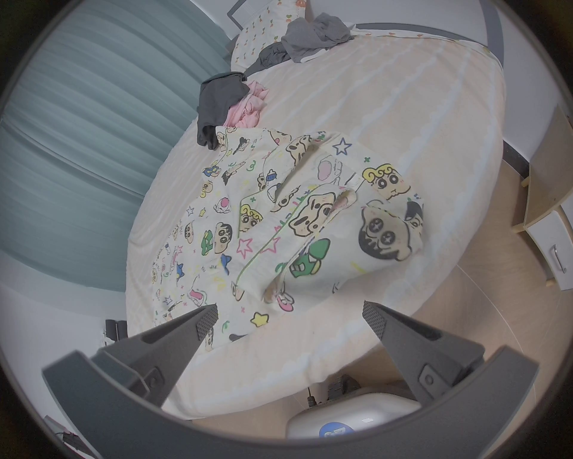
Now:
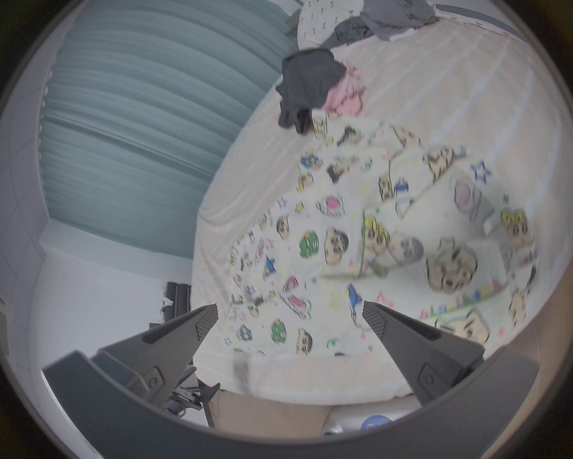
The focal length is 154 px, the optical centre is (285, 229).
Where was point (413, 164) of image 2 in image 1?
[279, 155]
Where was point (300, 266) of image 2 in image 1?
[201, 264]
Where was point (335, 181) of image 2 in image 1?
[226, 183]
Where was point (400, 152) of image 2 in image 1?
[274, 149]
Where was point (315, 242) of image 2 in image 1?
[211, 238]
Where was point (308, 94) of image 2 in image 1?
[215, 113]
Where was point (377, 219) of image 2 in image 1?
[251, 205]
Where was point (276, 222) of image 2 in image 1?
[184, 229]
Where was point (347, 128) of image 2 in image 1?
[241, 138]
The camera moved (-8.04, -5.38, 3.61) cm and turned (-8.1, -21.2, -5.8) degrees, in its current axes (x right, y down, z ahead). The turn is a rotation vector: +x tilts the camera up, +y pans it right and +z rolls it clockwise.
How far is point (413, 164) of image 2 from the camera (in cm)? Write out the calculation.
Same point in image 1: (279, 155)
Lens distortion: too large to triangulate
Depth by eye: about 14.9 cm
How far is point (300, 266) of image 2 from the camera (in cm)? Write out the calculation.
Same point in image 1: (201, 264)
Lens distortion: too large to triangulate
Depth by eye: about 27.6 cm
